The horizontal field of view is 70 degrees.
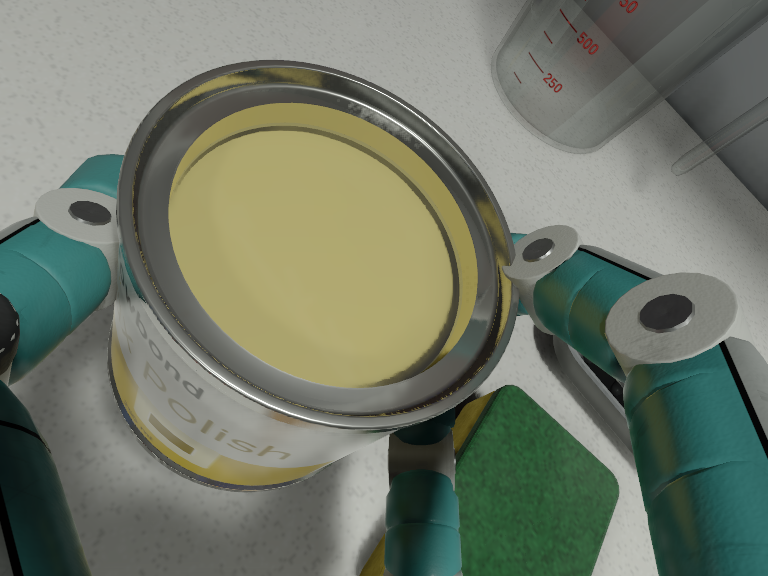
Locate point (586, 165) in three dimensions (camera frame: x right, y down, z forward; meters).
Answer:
(0.136, -0.082, 0.367)

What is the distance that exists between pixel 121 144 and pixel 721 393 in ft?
0.780

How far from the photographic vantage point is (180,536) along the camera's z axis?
17.9cm

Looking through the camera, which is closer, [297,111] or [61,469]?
[297,111]

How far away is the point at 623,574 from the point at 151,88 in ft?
1.000

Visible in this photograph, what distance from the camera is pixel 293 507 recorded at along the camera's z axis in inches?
7.75

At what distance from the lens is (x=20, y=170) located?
0.209 metres

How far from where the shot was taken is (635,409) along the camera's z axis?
0.073m

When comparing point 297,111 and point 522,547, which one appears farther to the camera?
point 522,547

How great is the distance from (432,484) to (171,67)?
230 mm

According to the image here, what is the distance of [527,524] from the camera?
0.643ft

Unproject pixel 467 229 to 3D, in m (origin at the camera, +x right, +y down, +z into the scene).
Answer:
(0.018, -0.012, 0.115)

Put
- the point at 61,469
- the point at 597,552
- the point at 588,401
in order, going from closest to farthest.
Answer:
1. the point at 61,469
2. the point at 597,552
3. the point at 588,401

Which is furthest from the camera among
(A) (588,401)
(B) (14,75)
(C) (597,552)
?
(A) (588,401)

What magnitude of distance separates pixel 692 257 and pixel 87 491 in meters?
0.373

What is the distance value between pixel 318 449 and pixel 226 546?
112mm

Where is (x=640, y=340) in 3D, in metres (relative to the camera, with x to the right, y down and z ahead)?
(0.036, 0.007, 0.076)

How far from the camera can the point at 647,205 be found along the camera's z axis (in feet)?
1.233

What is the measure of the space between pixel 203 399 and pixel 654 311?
0.227 ft

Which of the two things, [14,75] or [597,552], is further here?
[14,75]

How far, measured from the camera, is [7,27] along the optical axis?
0.767 ft

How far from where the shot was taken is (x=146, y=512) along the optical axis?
0.583 feet

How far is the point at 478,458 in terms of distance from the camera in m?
0.200
